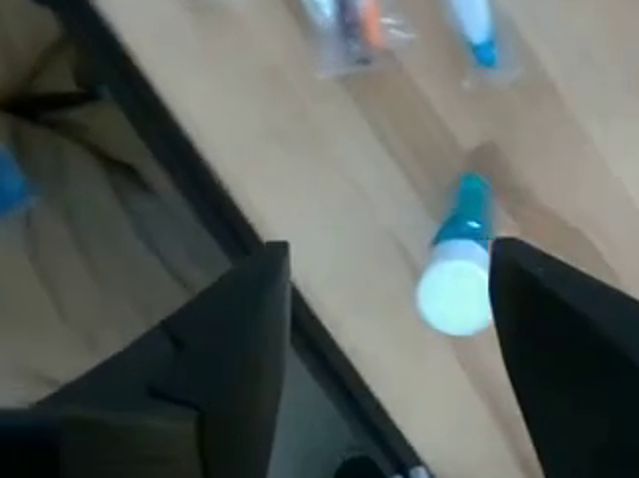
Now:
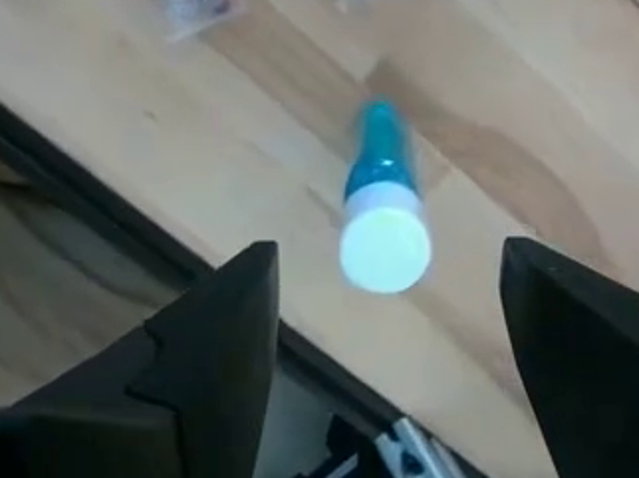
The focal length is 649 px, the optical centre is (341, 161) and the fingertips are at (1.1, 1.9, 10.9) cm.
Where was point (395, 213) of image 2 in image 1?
[475, 268]
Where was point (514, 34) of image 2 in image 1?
[612, 147]
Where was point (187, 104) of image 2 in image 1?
[313, 134]
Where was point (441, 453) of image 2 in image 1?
out of view
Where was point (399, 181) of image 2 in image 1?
[480, 243]
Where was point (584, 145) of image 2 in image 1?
out of view
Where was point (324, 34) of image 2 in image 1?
[445, 105]
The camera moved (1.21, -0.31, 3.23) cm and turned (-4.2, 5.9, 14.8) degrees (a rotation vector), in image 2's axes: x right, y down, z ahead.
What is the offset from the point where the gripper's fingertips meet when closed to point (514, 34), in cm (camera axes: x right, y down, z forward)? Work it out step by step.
Match in image 1: (612, 147)
Lens distortion: small
Without the rotation = (612, 147) rotated by (4.2, -5.9, -14.8) degrees = (521, 42)
Shift in y = 42 - 34 = 8 px, too small to triangulate
Depth by eye ≈ 23.9 cm
Right of the camera = (x - centre x) × depth / focal length = (514 - 341) × 23.9 / 649 = 6.4 cm
Down from the camera = (y - centre y) × depth / focal length = (34 - 161) × 23.9 / 649 = -4.7 cm
Offset = (right, down, depth) - fingertips = (6.4, -4.7, 23.9) - (1.1, 1.9, 10.9) = (5.3, -6.6, 13.0) cm
If I closed now, would that point be between the fingertips? no
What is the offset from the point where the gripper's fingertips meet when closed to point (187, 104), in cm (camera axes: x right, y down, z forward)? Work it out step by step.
Match in image 1: (313, 134)
Lens distortion: small
Without the rotation = (313, 134) rotated by (4.2, -5.9, -14.8) degrees = (234, 103)
Shift in x = 234 - 187 = 47 px
Pixels from centre = 234 - 341 = -107 px
Depth = (focal length × move right - pixels from centre × move ahead) / shift = (649 × 1.21 - (-107) × 3.23) / 47 = (785.29 - (-345.61)) / 47 = 1130.9 / 47 = 24.1 cm
Right of the camera = (x - centre x) × depth / focal length = (187 - 341) × 24.1 / 649 = -5.7 cm
Down from the camera = (y - centre y) × depth / focal length = (104 - 161) × 24.1 / 649 = -2.1 cm
Offset = (right, down, depth) - fingertips = (-5.7, -2.1, 24.1) - (1.1, 1.9, 10.9) = (-6.8, -4.0, 13.2) cm
If I closed now, would that point be between the fingertips? no
